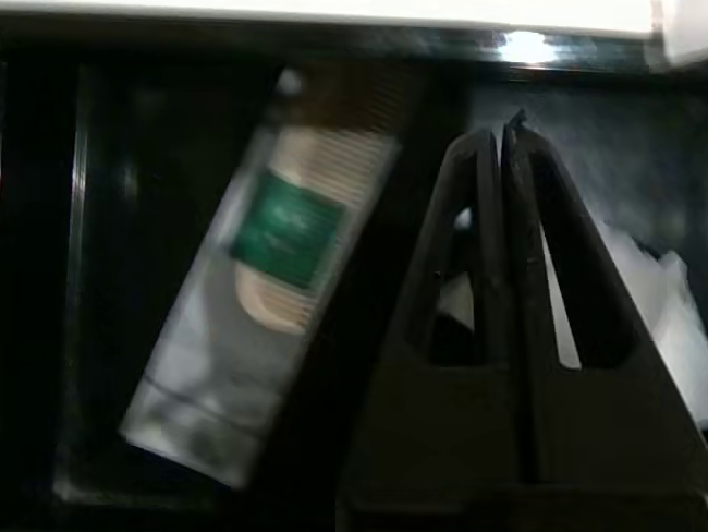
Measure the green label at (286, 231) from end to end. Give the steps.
Physical size ≈ 2.8 cm
Opposite edges: (267, 275), (306, 190)
Size in the image = √((306 − 267)² + (275 − 190)²) = 94 px
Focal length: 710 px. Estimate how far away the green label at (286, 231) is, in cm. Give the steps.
Distance from the camera = focal length × physical size ÷ size in the image = 710 × 2.8 ÷ 94 = 21.1 cm
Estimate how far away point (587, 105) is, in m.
0.210
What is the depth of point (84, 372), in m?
0.212
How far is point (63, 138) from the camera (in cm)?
20.6
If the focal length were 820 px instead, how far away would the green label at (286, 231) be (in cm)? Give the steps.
Distance from the camera = focal length × physical size ÷ size in the image = 820 × 2.8 ÷ 94 = 24.4 cm
